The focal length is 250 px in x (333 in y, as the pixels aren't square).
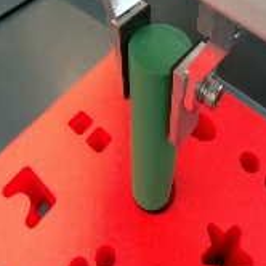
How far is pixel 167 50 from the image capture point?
126 mm

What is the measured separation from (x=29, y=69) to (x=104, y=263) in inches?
10.06

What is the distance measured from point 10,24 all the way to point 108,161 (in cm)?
30.2

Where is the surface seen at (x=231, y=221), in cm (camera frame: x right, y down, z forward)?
(7.7, 5.2, 18.8)

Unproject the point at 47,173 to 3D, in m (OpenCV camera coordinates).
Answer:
(-0.072, 0.026, 0.212)

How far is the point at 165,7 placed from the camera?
0.359m

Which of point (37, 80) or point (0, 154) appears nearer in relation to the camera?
point (0, 154)

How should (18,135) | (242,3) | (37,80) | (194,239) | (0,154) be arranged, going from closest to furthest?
(242,3) → (194,239) → (0,154) → (18,135) → (37,80)

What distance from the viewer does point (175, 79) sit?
0.373ft

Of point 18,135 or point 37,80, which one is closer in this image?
point 18,135

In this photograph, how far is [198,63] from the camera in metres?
0.112

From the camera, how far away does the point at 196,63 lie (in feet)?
0.368

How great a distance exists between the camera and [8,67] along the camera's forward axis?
1.191ft

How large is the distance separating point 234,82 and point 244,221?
18.3cm

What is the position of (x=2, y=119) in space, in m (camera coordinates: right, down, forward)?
(-0.161, -0.012, 0.315)

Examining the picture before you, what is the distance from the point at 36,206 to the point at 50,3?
301mm

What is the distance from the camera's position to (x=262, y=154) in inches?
8.61

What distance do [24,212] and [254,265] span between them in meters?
0.175

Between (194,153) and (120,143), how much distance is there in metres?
0.066

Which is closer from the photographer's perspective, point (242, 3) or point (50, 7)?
point (242, 3)

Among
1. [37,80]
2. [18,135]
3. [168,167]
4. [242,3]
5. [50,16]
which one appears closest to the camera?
[242,3]

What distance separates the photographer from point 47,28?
41.0cm

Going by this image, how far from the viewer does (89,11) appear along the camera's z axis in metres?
0.433
